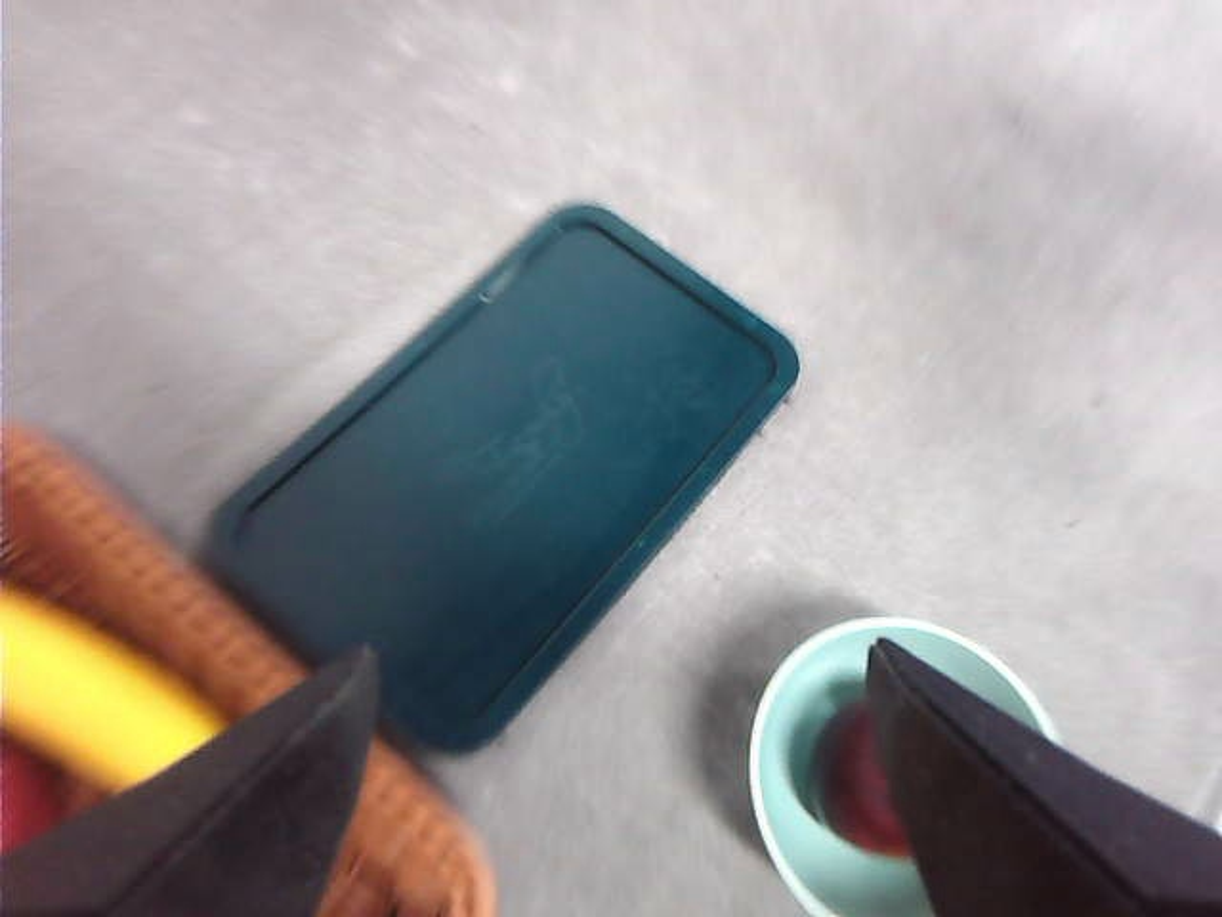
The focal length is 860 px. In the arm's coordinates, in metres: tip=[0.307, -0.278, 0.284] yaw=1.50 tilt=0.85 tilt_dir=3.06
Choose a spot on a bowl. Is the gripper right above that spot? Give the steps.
Bowl: pixel (802, 717)
Where the gripper would land: (622, 838)
Offset right in the image ≈ 0.078 m
Offset up in the image ≈ 0.048 m
Image right, in the arm's axes = (cos(yaw), sin(yaw)) = (cos(1.50), sin(1.50)) = (0.071, 0.997)
Image up, in the arm's axes = (-sin(yaw), cos(yaw)) = (-0.997, 0.071)
Move = offset right * image right + offset up * image up = 0.078 * (0.071, 0.997) + 0.048 * (-0.997, 0.071) = (-0.042, 0.081) m
New position = tip + move = (0.307, -0.278) + (-0.042, 0.081) = (0.265, -0.197) m
Length of the move = sqrt((-0.042)^2 + 0.081^2) = 0.091 m
Lined up (within 0.02 m)? 0.091 >= 0.02, so no
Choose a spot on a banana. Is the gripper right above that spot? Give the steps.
Banana: pixel (86, 698)
Where the gripper would land: (622, 838)
Offset right in the image ≈ -0.194 m
Offset up in the image ≈ 0.042 m
Image right, in the arm's axes = (cos(yaw), sin(yaw)) = (cos(1.50), sin(1.50)) = (0.071, 0.997)
Image up, in the arm's axes = (-sin(yaw), cos(yaw)) = (-0.997, 0.071)
Move = offset right * image right + offset up * image up = -0.194 * (0.071, 0.997) + 0.042 * (-0.997, 0.071) = (-0.056, -0.190) m
New position = tip + move = (0.307, -0.278) + (-0.056, -0.190) = (0.251, -0.468) m
Length of the move = sqrt((-0.056)^2 + (-0.190)^2) = 0.198 m
Lined up (within 0.02 m)? 0.198 >= 0.02, so no
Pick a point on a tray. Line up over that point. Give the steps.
Tray: pixel (518, 461)
Where the gripper would land: (622, 838)
Offset right in the image ≈ -0.050 m
Offset up in the image ≈ 0.165 m
Image right, in the arm's axes = (cos(yaw), sin(yaw)) = (cos(1.50), sin(1.50)) = (0.071, 0.997)
Image up, in the arm's axes = (-sin(yaw), cos(yaw)) = (-0.997, 0.071)
Move = offset right * image right + offset up * image up = -0.050 * (0.071, 0.997) + 0.165 * (-0.997, 0.071) = (-0.168, -0.038) m
New position = tip + move = (0.307, -0.278) + (-0.168, -0.038) = (0.139, -0.316) m
Length of the move = sqrt((-0.168)^2 + (-0.038)^2) = 0.172 m
Lined up already (within 0.02 m)? 0.172 >= 0.02, so no
